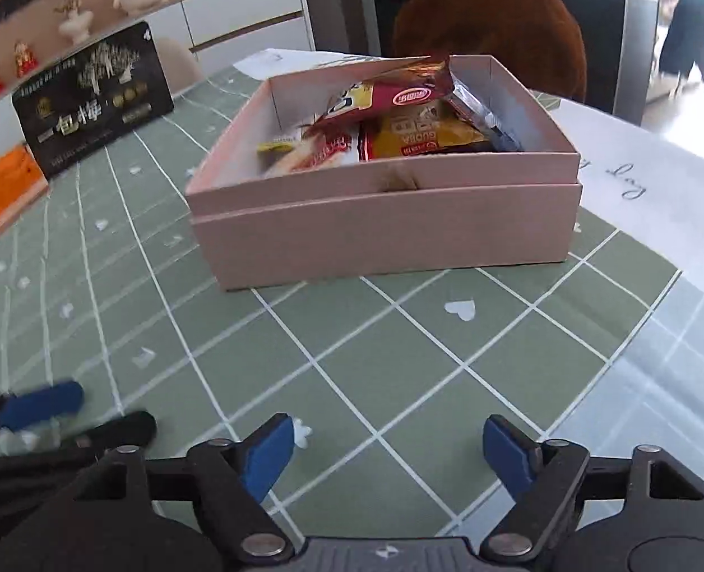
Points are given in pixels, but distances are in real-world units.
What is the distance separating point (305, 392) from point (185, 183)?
27.1 cm

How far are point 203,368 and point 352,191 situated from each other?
11.9 cm

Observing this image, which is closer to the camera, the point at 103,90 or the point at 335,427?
the point at 335,427

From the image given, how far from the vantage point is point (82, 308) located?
0.884 ft

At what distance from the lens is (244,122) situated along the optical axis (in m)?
0.29

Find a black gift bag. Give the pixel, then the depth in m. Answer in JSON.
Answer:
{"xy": [95, 98], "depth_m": 0.507}

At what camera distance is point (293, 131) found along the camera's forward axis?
13.21 inches

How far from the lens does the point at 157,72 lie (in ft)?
1.76

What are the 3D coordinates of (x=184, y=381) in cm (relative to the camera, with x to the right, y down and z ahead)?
(-9.0, 4.9, 20.6)

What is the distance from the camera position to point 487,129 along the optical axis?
0.827 ft

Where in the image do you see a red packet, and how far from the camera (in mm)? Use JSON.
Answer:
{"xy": [393, 95], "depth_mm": 243}

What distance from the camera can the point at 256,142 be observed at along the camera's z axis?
31.1cm

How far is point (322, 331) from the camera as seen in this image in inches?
8.40

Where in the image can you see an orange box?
(0, 191)

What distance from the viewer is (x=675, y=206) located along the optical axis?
241 mm

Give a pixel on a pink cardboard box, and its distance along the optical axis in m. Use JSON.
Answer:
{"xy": [381, 225], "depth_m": 0.210}

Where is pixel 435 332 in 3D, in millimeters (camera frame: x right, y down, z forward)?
(40, 22, 201)

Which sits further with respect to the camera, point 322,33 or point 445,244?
point 322,33

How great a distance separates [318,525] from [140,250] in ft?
0.83

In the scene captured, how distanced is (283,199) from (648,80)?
7.936ft

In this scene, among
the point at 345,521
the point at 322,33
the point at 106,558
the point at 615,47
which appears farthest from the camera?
the point at 322,33
